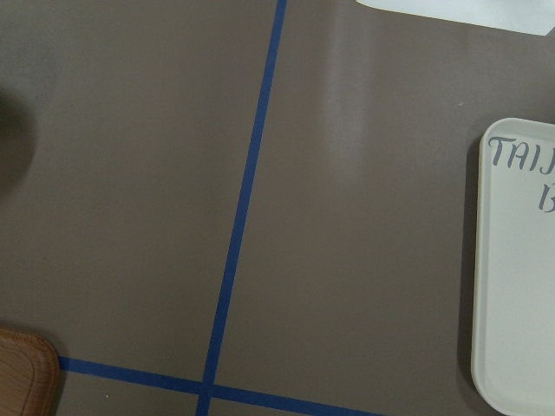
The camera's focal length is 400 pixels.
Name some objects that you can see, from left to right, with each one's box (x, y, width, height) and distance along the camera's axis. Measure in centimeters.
1. brown wooden tray: [0, 328, 59, 88]; 32.3 cm
2. white plastic tray: [472, 119, 83, 297]; 34.4 cm

